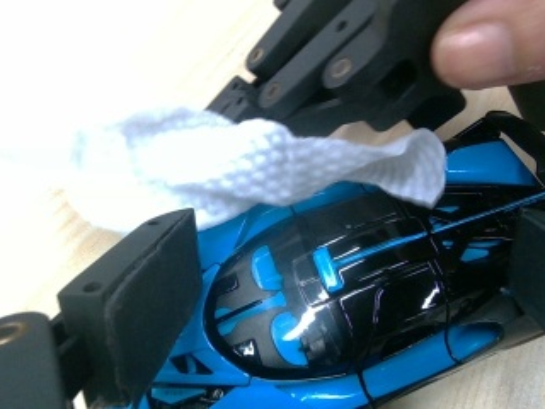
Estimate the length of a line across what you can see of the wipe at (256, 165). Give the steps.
Real size ≈ 10.2 cm
Endpoints: (73, 173), (444, 157)
Size in pixels = sqrt((444 - 73)^2 + (173 - 157)^2) = 371 px
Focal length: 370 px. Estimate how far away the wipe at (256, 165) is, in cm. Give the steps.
Depth = focal length * real size / size in pixels = 370 * 10.2 / 371 = 10.2 cm
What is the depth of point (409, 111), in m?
0.091
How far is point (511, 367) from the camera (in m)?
0.115
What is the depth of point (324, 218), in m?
0.103
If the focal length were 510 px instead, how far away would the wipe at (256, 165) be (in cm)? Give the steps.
Depth = focal length * real size / size in pixels = 510 * 10.2 / 371 = 14.0 cm
